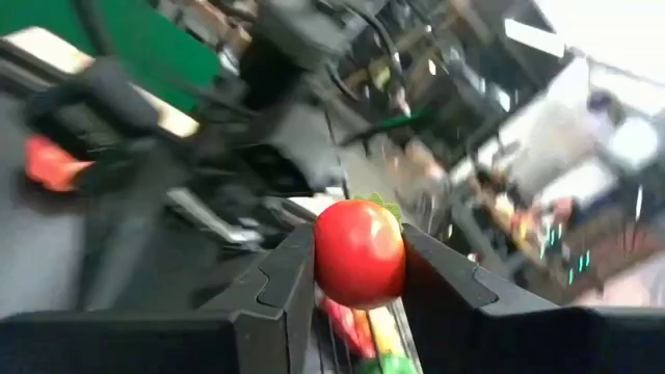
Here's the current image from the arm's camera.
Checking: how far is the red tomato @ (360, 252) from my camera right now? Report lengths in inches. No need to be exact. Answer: 4
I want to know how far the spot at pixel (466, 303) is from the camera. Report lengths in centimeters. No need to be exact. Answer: 6
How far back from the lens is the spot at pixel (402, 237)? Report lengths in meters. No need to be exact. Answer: 0.10
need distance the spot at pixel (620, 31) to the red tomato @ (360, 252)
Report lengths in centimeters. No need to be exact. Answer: 480
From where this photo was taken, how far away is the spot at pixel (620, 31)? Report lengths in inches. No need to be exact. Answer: 137
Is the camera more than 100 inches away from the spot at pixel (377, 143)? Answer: yes
